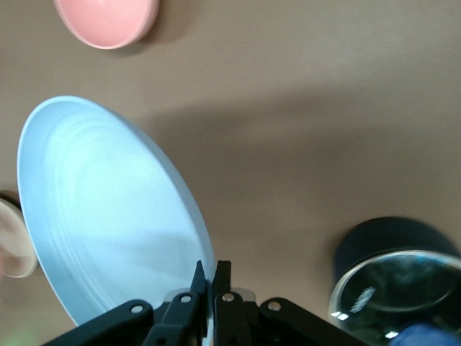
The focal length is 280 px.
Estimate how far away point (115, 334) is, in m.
0.10
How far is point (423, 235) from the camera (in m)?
0.33
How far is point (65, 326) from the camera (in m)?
0.67
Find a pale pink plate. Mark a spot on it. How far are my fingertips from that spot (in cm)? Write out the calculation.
Where the fingertips would meet: pixel (213, 275), depth ≈ 16.4 cm
Pale pink plate: pixel (106, 24), depth ≈ 37.9 cm
Forward = object depth - fingertip depth = 37.9 - 16.4 = 21.5 cm
Right of the fingertips ≈ -16.2 cm
Down from the fingertips ≈ -26.5 cm
Total distance = √(forward² + right² + down²) = √(21.5² + (-16.2)² + (-26.5)²) = 37.8 cm
